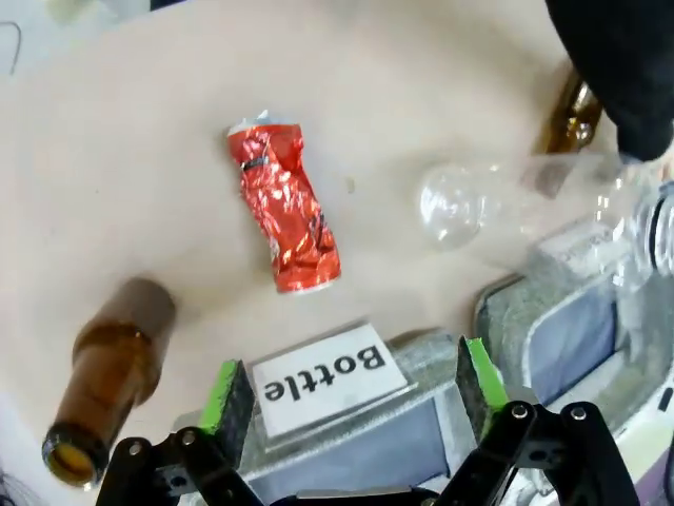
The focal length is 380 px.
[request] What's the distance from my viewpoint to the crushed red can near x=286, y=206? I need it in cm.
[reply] 26.4
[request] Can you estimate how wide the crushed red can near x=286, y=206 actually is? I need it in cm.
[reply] 4.7
